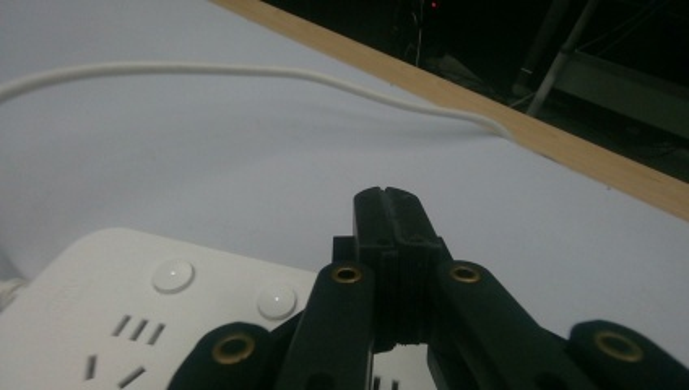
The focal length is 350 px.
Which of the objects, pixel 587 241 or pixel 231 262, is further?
pixel 587 241

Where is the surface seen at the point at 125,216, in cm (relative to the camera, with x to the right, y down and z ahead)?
(-11.8, 1.2, 19.0)

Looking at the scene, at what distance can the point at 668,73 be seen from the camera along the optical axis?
1.430 meters

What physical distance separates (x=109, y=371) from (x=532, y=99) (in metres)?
1.847

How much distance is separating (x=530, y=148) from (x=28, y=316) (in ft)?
1.176

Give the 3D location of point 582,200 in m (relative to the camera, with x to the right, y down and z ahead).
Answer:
(0.172, 0.004, 0.253)

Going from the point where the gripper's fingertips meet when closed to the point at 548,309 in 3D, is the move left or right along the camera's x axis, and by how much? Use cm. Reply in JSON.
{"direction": "right", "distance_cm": 9.8}

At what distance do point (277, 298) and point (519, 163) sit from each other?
0.740 ft

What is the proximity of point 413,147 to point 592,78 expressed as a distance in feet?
4.945

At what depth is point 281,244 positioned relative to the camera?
0.625 feet

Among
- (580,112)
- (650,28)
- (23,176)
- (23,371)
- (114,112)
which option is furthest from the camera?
(580,112)

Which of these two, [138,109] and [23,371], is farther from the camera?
[138,109]

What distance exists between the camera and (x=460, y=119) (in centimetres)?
28.8

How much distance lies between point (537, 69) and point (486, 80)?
25.7 centimetres

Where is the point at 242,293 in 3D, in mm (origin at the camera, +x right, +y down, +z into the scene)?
(-39, 38, 136)

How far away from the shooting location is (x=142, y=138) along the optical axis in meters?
0.239

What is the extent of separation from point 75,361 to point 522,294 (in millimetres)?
196

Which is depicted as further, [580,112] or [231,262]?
[580,112]

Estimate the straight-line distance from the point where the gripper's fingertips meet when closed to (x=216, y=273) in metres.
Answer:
0.070

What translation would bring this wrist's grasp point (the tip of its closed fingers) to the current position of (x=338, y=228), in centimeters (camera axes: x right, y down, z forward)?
(-1.2, 1.3, 9.1)

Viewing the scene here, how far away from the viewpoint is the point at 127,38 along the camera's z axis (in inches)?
13.47

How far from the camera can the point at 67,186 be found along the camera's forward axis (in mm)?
202

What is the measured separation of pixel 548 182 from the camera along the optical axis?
263 mm

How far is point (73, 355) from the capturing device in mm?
113

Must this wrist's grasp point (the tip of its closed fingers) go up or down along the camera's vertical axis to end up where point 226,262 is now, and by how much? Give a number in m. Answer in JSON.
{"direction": "down", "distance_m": 0.021}

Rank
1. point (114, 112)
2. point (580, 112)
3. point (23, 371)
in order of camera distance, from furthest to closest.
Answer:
point (580, 112)
point (114, 112)
point (23, 371)

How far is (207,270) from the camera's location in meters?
0.140
